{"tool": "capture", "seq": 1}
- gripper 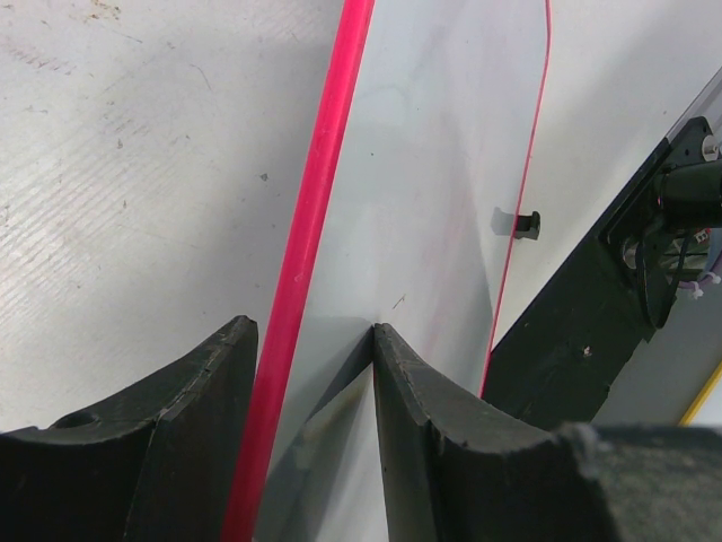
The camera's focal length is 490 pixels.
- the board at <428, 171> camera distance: 17.6 cm
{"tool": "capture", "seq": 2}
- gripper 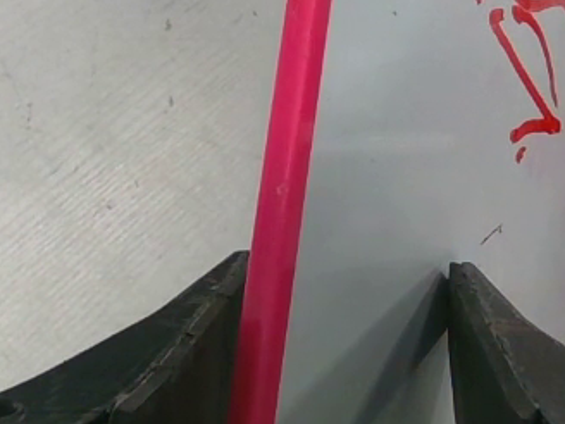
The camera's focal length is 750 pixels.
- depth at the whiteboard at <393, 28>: 13.4 cm
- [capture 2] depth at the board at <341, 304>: 12.5 cm
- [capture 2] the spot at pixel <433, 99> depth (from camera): 14.4 cm
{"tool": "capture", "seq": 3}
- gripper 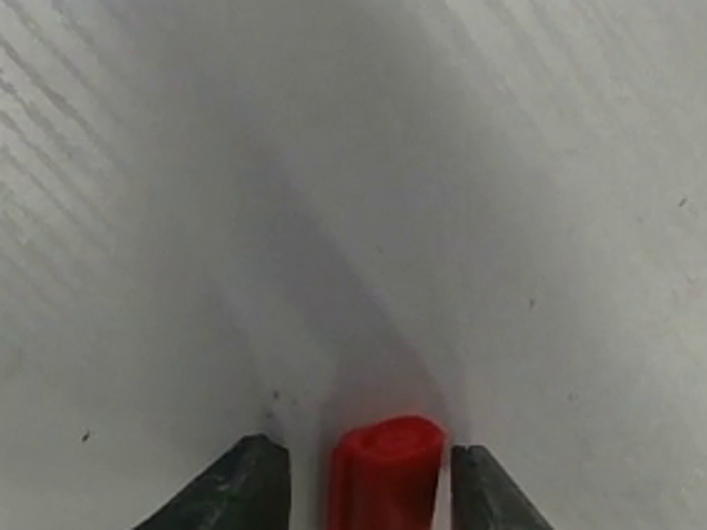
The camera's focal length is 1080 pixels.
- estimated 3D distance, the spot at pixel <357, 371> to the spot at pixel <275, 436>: 1.5 cm
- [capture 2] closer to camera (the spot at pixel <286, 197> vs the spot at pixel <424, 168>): the spot at pixel <286, 197>
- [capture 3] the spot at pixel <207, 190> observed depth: 13.5 cm
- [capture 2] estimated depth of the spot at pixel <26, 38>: 32.2 cm
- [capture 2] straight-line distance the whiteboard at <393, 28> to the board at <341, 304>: 5.1 cm
